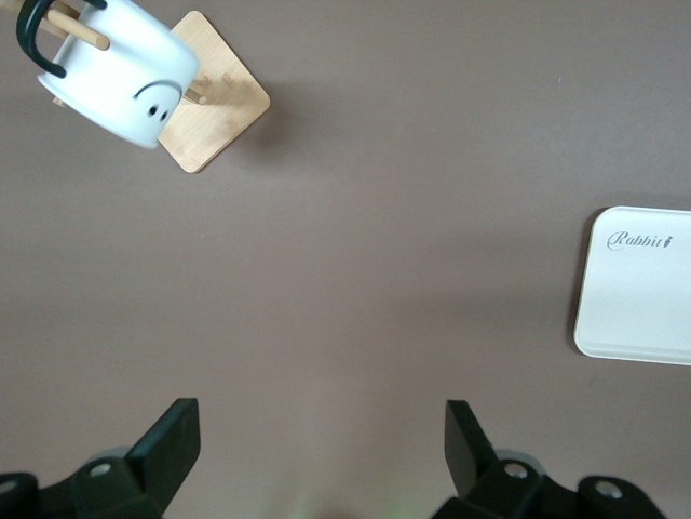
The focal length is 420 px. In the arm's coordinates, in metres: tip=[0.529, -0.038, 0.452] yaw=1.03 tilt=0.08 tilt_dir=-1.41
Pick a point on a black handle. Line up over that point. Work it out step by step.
Black handle: at (27, 29)
Going straight down, the gripper lands at: (360, 263)
Gap right in the picture ≈ -0.210 m
Gap up in the picture ≈ 0.206 m
Picture right, in the arm's axes = (cos(yaw), sin(yaw)) = (cos(1.03), sin(1.03)) = (0.515, 0.857)
Picture up, in the arm's axes = (-sin(yaw), cos(yaw)) = (-0.857, 0.515)
Move = gap right · picture right + gap up · picture up = -0.210 · (0.515, 0.857) + 0.206 · (-0.857, 0.515) = (-0.285, -0.074) m
New position = tip + move = (0.529, -0.038) + (-0.285, -0.074) = (0.244, -0.112) m
Distance to move = √((-0.285)² + (-0.074)²) = 0.294 m
Already lined up (within 0.02 m)? 0.294 ≥ 0.02, so no
